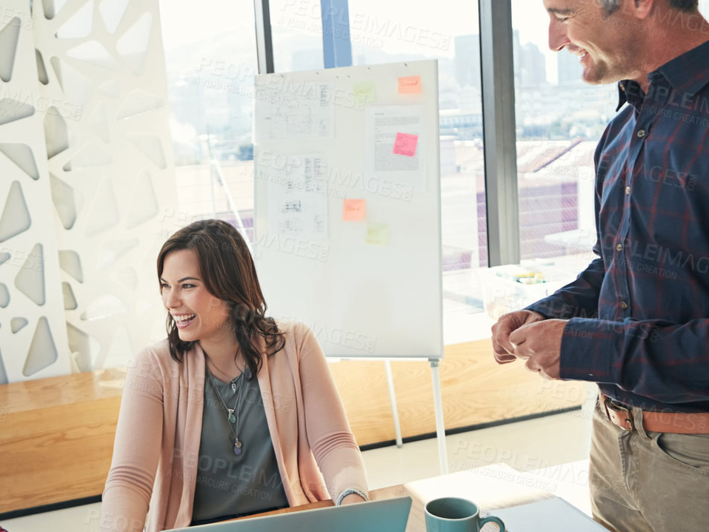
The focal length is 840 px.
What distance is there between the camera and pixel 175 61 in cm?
404

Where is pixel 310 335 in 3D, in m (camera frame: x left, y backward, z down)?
(0.11, -2.02, 0.16)

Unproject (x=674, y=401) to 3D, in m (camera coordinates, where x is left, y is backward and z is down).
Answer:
(-0.50, -1.42, 0.21)

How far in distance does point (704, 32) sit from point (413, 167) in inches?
67.3

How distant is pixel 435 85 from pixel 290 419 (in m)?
1.59

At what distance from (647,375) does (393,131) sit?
1947 millimetres

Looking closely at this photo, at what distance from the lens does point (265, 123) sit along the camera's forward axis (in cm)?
334

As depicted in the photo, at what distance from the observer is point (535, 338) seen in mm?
1460

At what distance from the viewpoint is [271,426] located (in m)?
1.90

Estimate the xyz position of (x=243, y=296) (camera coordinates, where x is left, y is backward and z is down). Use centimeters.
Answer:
(27, -201, 7)

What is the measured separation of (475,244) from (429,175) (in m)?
1.74

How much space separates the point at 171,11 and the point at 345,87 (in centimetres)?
127

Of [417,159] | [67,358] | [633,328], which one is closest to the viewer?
[633,328]

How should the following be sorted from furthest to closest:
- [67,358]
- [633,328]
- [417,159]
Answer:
[67,358]
[417,159]
[633,328]

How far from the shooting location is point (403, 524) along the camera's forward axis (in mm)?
1198

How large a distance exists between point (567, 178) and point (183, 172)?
87.6 inches

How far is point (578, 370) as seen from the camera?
140cm

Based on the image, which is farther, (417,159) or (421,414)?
(421,414)

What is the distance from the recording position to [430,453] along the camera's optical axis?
395 centimetres

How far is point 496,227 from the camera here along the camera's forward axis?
476 cm

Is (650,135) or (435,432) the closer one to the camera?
(650,135)

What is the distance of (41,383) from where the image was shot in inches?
142
